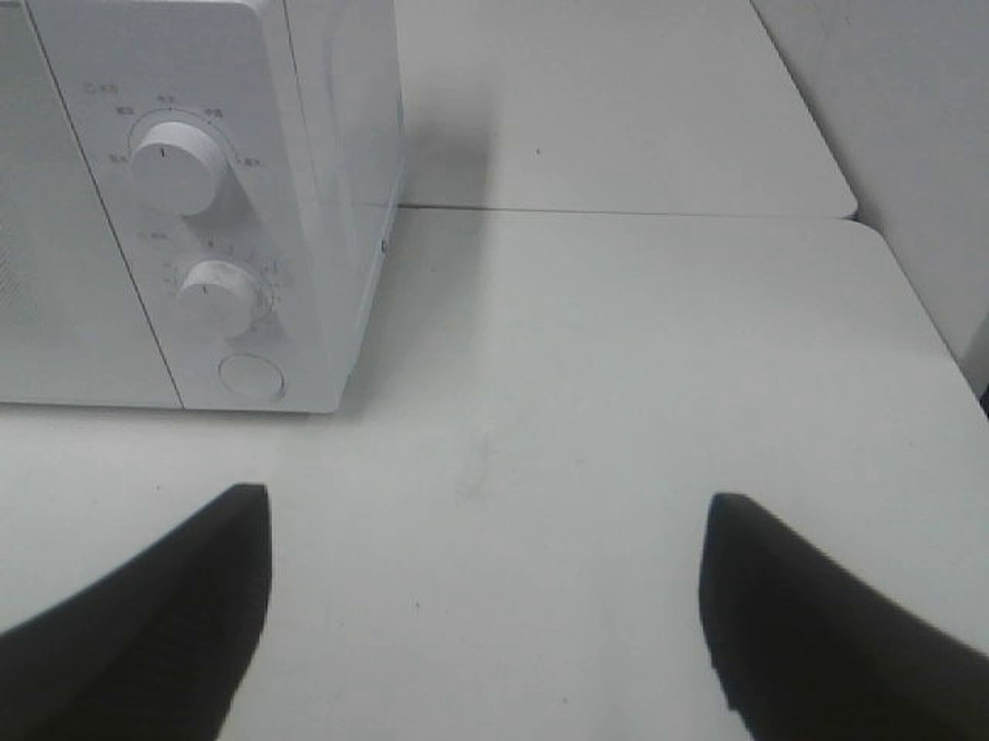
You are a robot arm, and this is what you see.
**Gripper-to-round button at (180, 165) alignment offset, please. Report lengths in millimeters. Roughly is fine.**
129 mm left, 24 mm up.

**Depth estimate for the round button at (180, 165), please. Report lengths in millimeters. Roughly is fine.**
About 331 mm.

